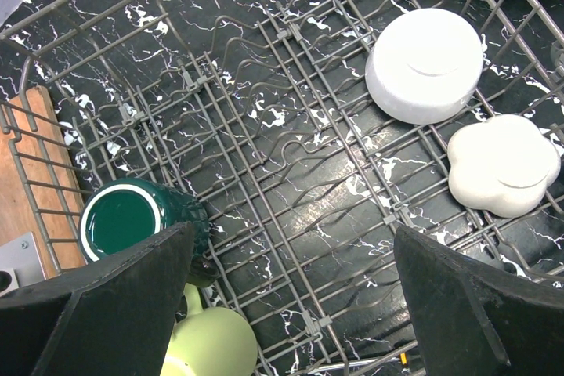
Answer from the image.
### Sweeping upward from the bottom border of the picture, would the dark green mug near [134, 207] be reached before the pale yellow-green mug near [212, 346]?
no

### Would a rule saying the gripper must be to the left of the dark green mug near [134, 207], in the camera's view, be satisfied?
no

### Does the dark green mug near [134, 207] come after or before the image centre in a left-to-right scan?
before

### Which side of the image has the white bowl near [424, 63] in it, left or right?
right

